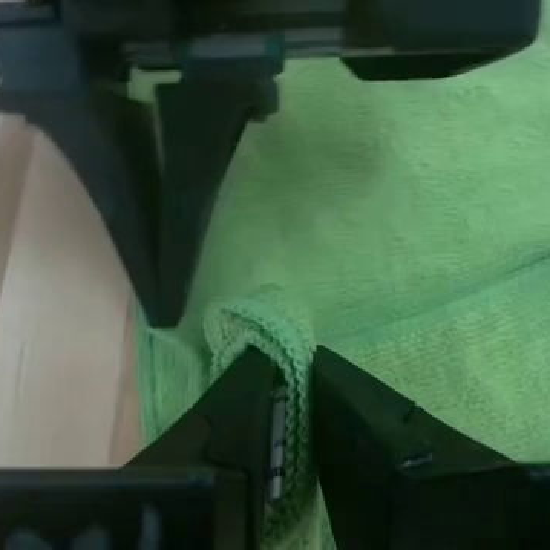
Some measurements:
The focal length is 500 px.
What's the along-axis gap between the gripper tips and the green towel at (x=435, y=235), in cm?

7.8

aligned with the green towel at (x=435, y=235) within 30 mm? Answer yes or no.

No

